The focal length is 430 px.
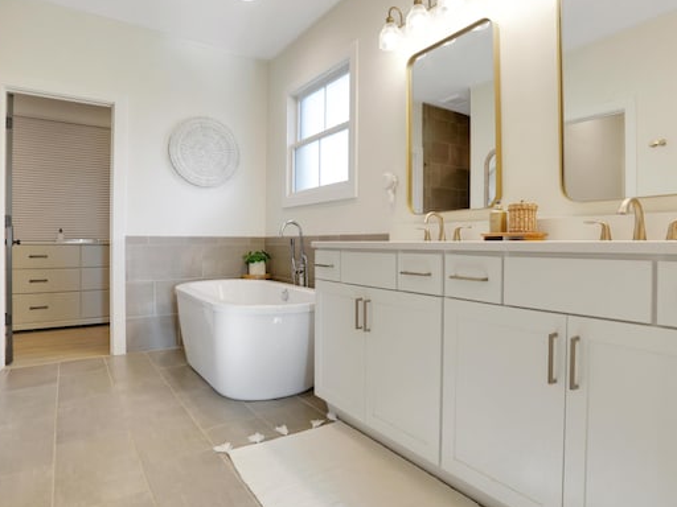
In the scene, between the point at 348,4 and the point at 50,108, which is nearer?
the point at 348,4

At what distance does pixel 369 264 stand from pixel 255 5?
243 cm

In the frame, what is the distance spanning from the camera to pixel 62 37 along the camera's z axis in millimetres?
3331

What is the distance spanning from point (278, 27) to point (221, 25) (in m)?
0.46

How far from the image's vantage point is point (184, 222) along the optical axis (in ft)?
12.6

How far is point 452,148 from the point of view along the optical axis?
7.11ft

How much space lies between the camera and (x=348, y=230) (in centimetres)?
298

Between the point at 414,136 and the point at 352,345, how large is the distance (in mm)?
1235

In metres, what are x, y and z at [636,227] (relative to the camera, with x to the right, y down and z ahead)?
(0.99, -0.09, 1.36)

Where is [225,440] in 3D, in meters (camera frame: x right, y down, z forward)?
(-0.52, 0.86, 2.01)

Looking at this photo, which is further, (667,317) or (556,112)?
(556,112)

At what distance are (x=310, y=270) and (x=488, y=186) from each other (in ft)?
5.67

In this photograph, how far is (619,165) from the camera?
147 centimetres

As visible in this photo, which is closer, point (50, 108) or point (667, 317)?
point (667, 317)

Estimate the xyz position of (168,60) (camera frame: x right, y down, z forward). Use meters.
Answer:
(-1.46, -1.67, 3.72)

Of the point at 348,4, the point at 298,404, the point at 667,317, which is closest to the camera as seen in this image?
the point at 667,317

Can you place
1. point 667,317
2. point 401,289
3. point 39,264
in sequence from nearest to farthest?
point 667,317 → point 401,289 → point 39,264

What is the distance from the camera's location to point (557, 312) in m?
1.13

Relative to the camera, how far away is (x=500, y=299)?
4.22ft

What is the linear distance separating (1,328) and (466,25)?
362 centimetres

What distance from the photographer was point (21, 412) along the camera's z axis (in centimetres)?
238

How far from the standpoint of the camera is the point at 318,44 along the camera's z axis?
11.1 ft

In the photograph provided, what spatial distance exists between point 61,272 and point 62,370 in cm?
191
